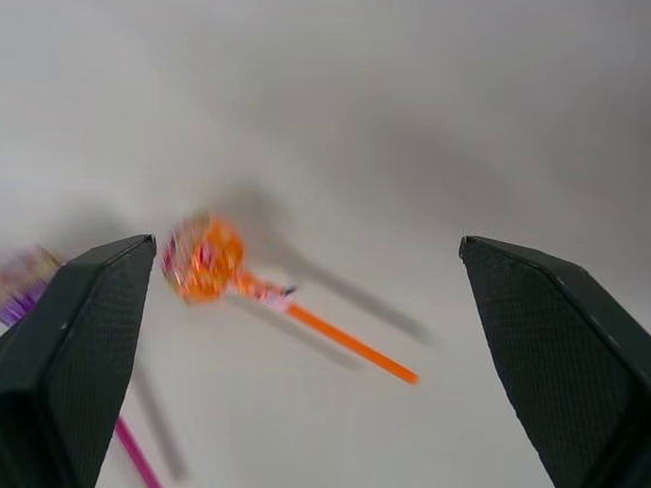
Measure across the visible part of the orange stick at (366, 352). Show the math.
Physical size ~ 5.0 cm
Opposite edges: (289, 308), (417, 382)
Size in pixels = sqrt((417 - 289)**2 + (382 - 308)**2) = 148 px
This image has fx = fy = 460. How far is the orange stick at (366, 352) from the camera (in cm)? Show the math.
Depth = focal length * physical size / size in pixels = 460 * 5.0 / 148 = 15.5 cm
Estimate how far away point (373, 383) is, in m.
0.157
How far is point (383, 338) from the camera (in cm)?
16.0
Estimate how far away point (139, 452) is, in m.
0.157
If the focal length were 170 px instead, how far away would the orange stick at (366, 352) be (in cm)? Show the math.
Depth = focal length * physical size / size in pixels = 170 * 5.0 / 148 = 5.7 cm
